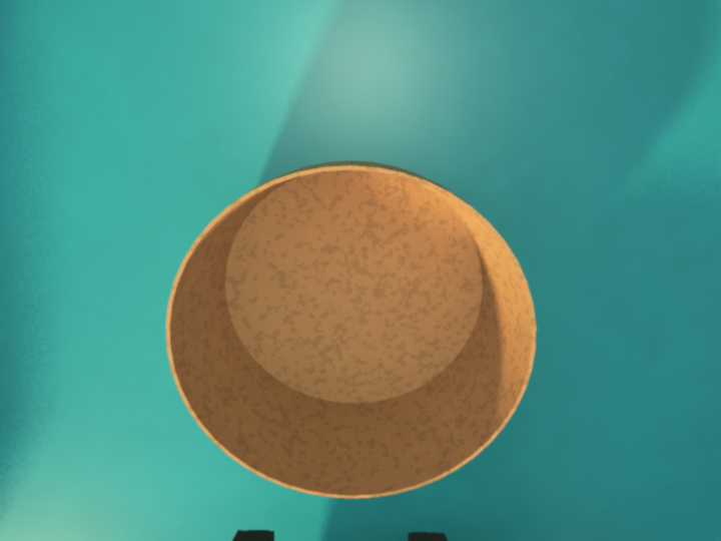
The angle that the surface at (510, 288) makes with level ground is 79 degrees.
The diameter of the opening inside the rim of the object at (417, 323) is 10.4 centimetres.
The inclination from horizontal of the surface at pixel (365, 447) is 78 degrees.
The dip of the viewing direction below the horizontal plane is 69 degrees.
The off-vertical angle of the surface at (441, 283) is 90 degrees.
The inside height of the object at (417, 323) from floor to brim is 4.1 centimetres.
